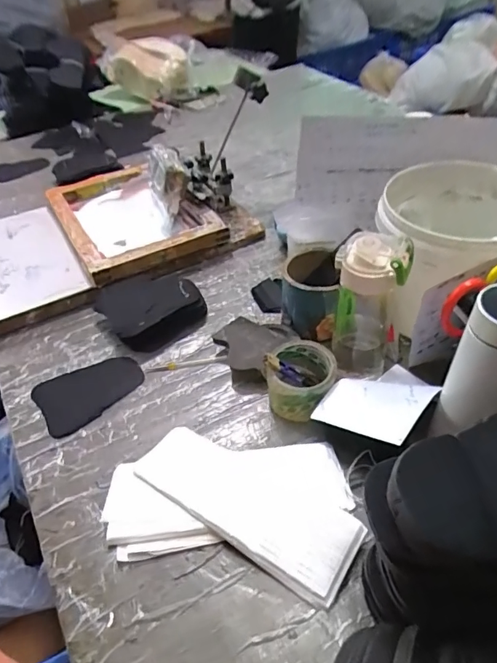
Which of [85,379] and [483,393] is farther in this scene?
[85,379]

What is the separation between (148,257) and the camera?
82.7cm

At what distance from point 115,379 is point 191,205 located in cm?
40.5

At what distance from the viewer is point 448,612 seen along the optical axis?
37.5cm

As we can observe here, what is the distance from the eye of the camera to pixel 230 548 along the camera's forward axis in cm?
49.8

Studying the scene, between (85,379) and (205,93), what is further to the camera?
(205,93)

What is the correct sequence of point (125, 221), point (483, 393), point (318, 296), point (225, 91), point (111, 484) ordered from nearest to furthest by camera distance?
point (483, 393) < point (111, 484) < point (318, 296) < point (125, 221) < point (225, 91)

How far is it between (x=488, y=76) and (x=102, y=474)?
2132 mm

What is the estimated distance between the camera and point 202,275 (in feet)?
2.808

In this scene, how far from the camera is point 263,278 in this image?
33.14 inches

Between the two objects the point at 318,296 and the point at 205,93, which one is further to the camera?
the point at 205,93

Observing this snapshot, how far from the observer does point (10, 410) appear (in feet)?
2.117

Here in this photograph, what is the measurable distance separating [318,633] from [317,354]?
0.321 m

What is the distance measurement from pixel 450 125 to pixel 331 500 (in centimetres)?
55.1

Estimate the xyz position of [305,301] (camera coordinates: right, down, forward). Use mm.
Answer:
(83, -44, 672)

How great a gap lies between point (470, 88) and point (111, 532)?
213.4cm

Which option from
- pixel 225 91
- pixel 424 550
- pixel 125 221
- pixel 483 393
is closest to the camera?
pixel 424 550

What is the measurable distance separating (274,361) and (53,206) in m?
0.613

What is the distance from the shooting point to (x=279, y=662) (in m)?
0.423

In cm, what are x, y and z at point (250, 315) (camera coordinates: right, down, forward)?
(0.3, -2.7, 76.8)

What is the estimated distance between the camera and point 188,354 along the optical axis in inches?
28.10

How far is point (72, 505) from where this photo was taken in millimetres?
543

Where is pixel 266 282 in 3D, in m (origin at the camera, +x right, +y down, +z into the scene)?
(0.031, -0.087, 0.821)
